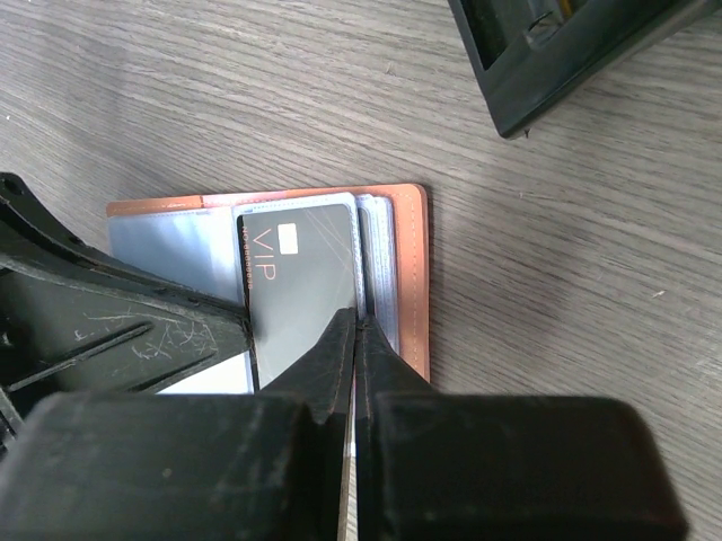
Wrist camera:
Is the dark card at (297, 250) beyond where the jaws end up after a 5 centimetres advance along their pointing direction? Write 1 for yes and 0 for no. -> 0
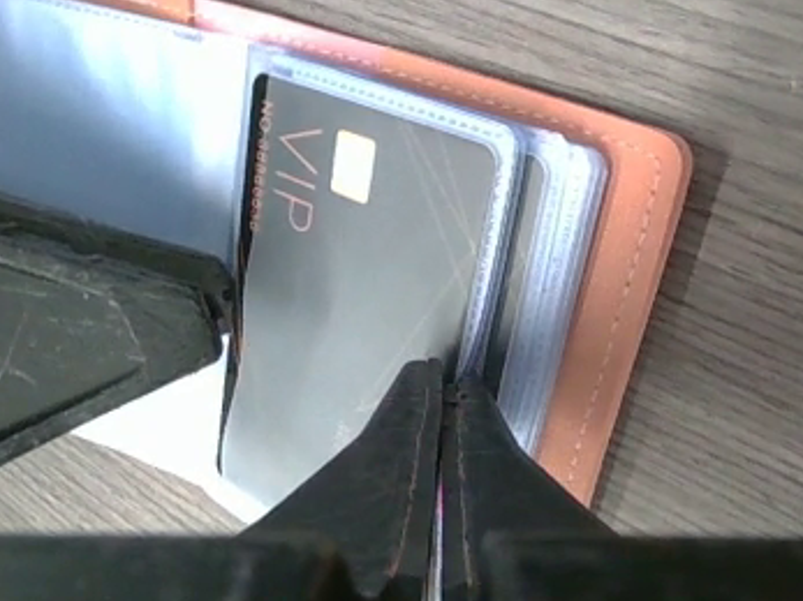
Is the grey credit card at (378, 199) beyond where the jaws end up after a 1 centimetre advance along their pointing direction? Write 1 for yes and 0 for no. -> 1
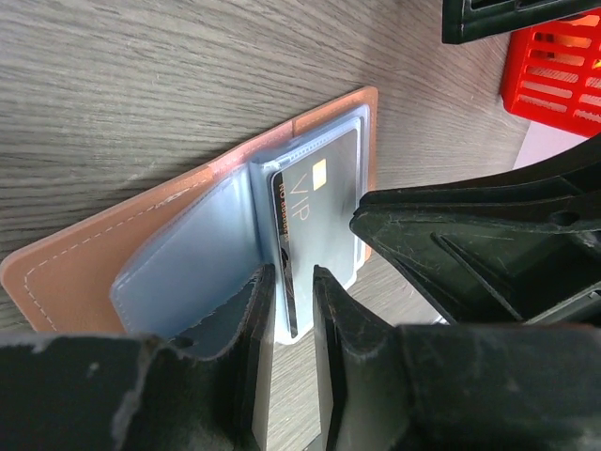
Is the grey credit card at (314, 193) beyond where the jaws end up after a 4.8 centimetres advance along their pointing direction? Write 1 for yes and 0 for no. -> 0
